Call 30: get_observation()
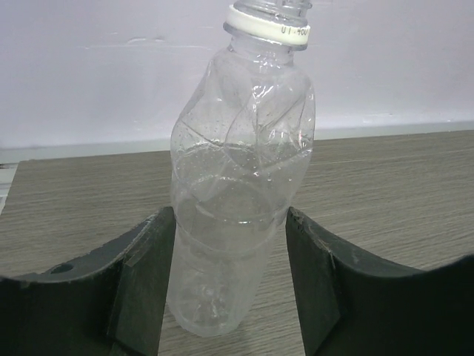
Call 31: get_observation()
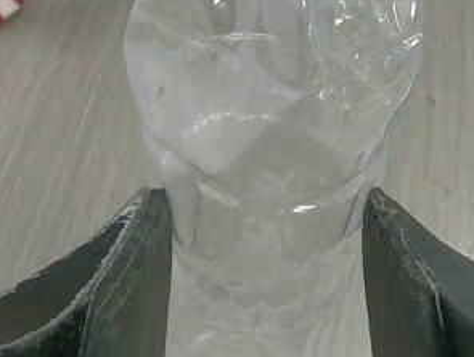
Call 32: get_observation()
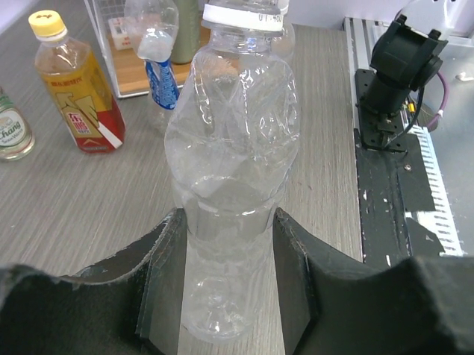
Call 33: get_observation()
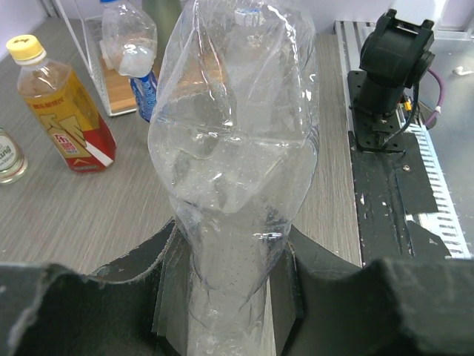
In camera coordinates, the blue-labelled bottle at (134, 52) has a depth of 331 mm.
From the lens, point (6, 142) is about 384 mm away.
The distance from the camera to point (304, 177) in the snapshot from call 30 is 334 mm.
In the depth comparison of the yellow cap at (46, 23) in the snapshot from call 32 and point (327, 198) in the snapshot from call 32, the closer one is the yellow cap at (46, 23) in the snapshot from call 32.
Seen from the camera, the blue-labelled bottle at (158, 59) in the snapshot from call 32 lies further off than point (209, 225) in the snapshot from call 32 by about 208 mm.
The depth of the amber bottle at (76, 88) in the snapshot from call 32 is 334 mm.
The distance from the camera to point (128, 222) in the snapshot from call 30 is 268 mm.
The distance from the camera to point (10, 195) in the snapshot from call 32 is 384 mm.
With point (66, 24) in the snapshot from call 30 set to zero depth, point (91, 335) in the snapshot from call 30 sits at -193 mm.
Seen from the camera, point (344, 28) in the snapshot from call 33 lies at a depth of 669 mm.
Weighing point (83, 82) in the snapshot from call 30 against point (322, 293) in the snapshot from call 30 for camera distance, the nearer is point (322, 293) in the snapshot from call 30.
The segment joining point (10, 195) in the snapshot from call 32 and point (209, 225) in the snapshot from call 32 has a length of 377 mm.
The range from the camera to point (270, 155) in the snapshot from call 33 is 79 mm.
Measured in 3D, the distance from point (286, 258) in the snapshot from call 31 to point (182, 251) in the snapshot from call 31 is 25 mm.
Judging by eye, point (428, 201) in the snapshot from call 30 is 329 mm from the camera.
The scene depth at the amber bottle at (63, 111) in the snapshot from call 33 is 335 mm.
